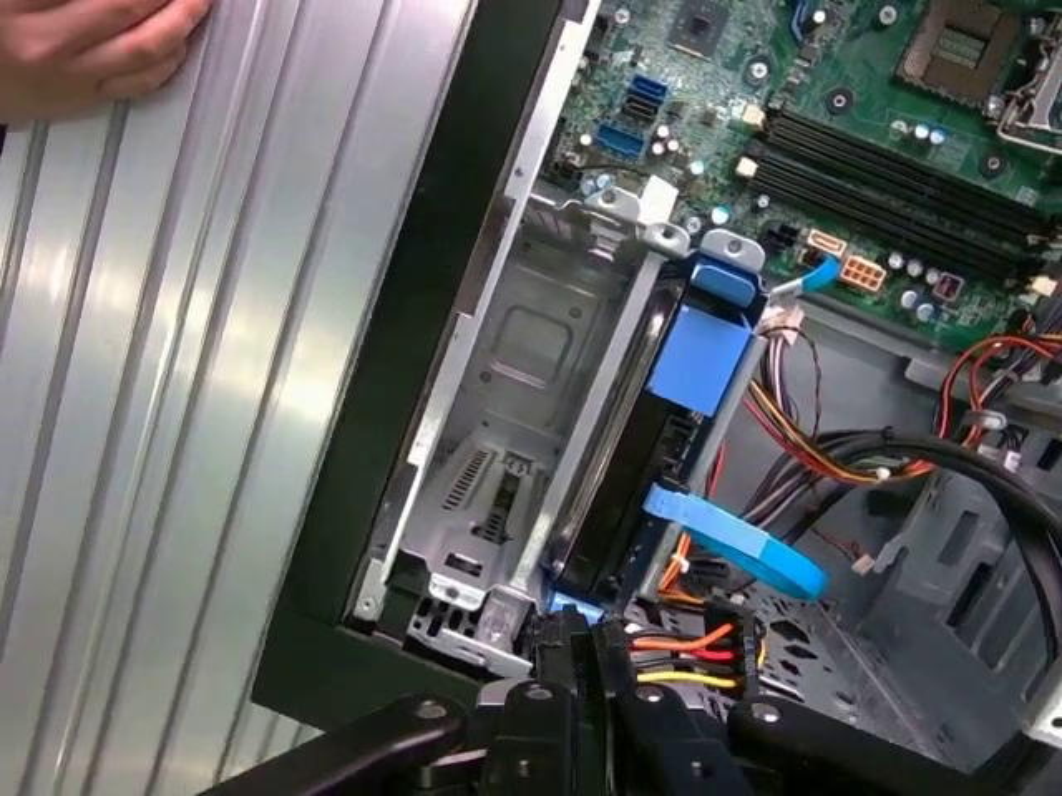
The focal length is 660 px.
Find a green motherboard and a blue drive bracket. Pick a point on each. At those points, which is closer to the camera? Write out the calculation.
Green motherboard: pixel (865, 98), depth ≈ 29.3 cm
Blue drive bracket: pixel (724, 534), depth ≈ 18.2 cm
Compare the depths: 18.2 < 29.3
Closer: blue drive bracket
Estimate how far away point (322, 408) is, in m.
0.358
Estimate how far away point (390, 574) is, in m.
0.191
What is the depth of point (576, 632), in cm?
15.0
